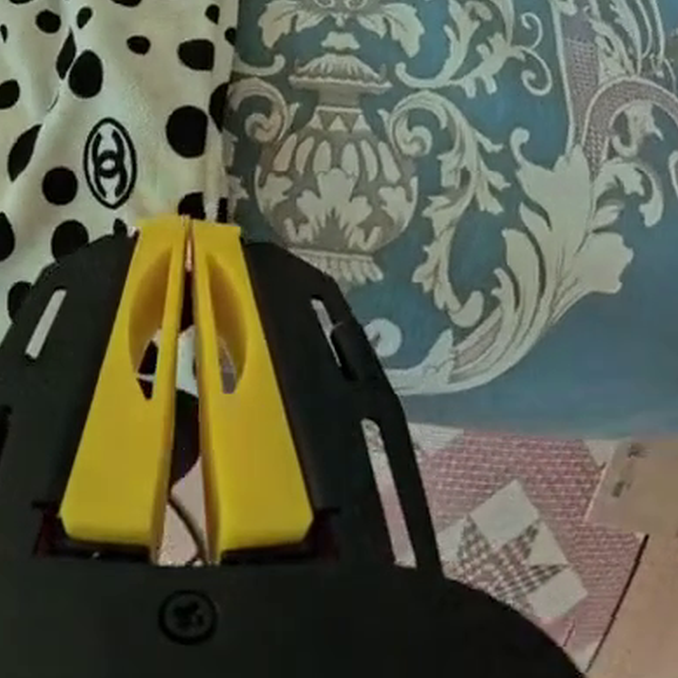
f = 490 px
Camera-to-pixel [100, 630] range? Give it in mm. Answer: 46 mm
How far is pixel [25, 272] from where the picture was taken? Give it in mm. Answer: 277 mm
How far back from the lens is pixel [400, 110]? Give it in mm. Answer: 292 mm
Compute the depth of pixel [417, 23] in camera coordinates. Give it in mm. Answer: 285 mm
Check: pixel [51, 244] nearer than 600 mm to camera? Answer: Yes
What is the depth value of pixel [562, 18]? Give it in mm. Answer: 293 mm
Work out how far pixel [300, 216] is from the camera's viewpoint. Give it in mm. Answer: 294 mm
Tell me the distance between pixel [25, 272] and pixel [300, 216]. Give it in mm. Answer: 189 mm
